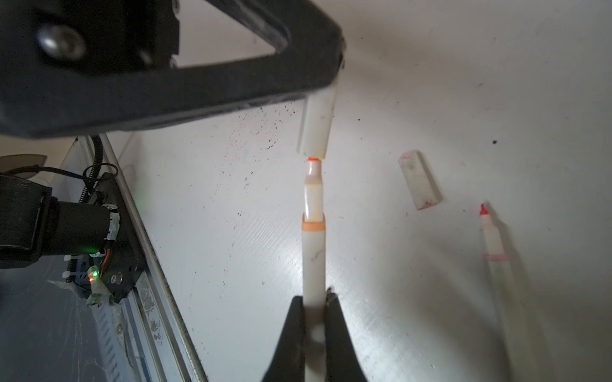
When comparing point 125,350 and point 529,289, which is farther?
point 125,350

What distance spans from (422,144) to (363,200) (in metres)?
0.058

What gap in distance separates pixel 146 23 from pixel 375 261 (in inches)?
6.55

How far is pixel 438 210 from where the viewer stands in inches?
5.71

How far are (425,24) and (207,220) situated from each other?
0.276m

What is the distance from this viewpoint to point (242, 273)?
8.10 inches

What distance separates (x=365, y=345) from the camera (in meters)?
0.148

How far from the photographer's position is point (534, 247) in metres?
0.120

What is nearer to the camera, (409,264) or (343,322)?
(343,322)

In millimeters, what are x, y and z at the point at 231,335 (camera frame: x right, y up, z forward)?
(-76, -130, 197)

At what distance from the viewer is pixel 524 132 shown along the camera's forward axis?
133 millimetres

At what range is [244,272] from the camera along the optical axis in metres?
0.205

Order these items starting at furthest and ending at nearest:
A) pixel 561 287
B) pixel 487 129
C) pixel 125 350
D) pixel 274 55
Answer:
pixel 125 350 > pixel 487 129 > pixel 561 287 > pixel 274 55

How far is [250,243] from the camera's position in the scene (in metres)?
0.209

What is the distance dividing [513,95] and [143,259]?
1.313ft

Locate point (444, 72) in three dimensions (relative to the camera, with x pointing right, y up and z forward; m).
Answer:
(0.099, 0.081, 0.162)

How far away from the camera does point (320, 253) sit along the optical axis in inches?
3.19

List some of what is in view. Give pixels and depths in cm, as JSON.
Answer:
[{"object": "orange pen", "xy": [314, 258], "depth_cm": 8.1}, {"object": "orange cap", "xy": [316, 129], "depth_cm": 7.1}]
